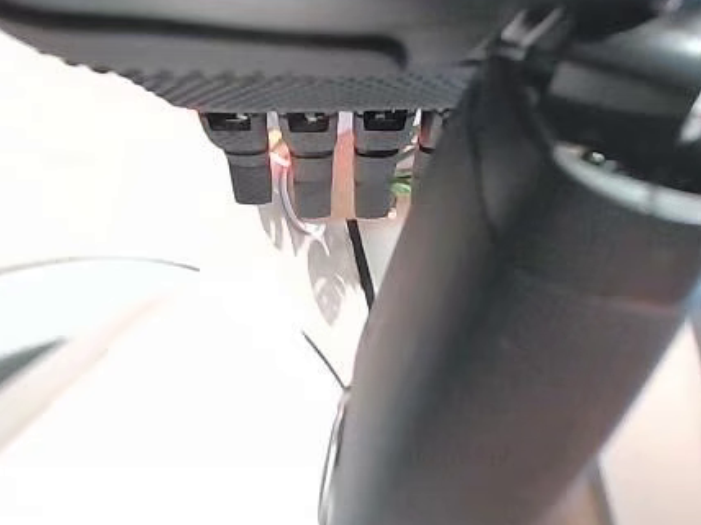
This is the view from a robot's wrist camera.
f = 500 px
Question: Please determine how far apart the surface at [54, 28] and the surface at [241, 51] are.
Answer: Roughly 2.3 cm.

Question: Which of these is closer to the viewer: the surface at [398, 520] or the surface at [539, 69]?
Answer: The surface at [539, 69] is closer to the camera.

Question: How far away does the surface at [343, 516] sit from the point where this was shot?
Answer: Approximately 9.2 cm.

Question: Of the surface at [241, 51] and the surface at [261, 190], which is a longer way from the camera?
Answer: The surface at [261, 190] is deeper.

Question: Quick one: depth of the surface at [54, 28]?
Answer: I'd estimate 5.9 cm.

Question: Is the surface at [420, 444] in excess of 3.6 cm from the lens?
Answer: yes

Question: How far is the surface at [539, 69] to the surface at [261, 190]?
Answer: About 14.6 cm apart.

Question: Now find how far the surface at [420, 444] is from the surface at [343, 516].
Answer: Somewhere around 3.2 cm.

